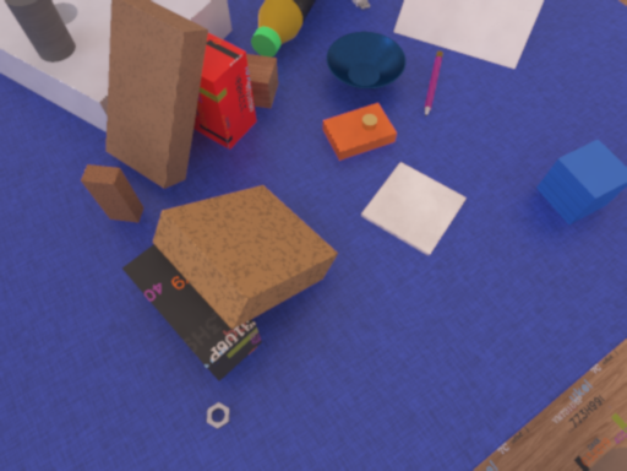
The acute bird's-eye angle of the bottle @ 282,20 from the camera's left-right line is 69 degrees.
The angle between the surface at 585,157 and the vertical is 90 degrees.
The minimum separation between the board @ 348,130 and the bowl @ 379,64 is 0.6 in.
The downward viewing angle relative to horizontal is 62 degrees.
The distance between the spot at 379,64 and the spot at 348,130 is 4.3 in.
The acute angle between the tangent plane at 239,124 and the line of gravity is 0 degrees.
